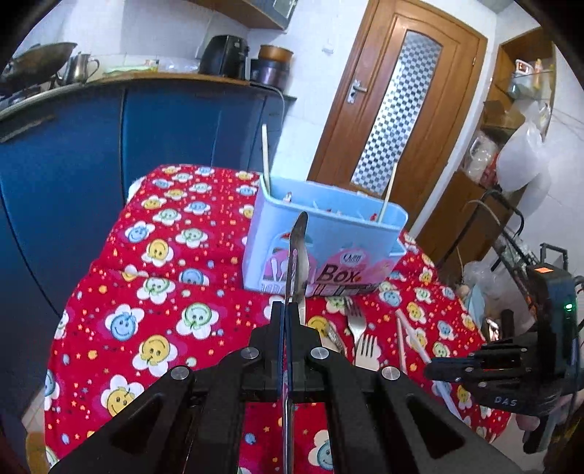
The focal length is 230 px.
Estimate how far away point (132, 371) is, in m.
0.132
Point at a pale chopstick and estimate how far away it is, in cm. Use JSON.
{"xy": [447, 399], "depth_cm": 16.6}
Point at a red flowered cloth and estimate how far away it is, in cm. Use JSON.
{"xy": [161, 300], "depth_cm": 19.3}
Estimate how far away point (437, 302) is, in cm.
30.8
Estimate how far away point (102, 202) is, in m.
0.478
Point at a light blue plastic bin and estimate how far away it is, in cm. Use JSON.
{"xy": [331, 232], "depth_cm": 20.1}
